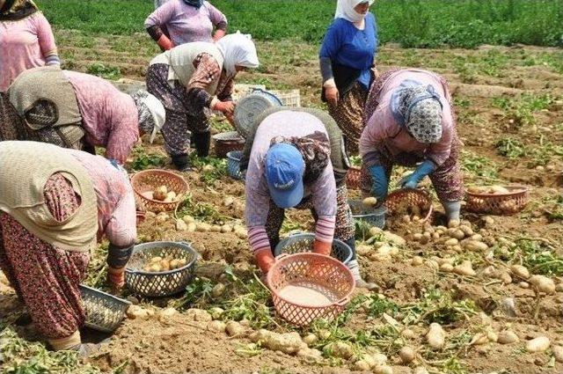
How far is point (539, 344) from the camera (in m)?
3.010
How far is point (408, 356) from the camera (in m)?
2.939
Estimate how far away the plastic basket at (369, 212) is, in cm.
443.4
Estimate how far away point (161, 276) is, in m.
3.465
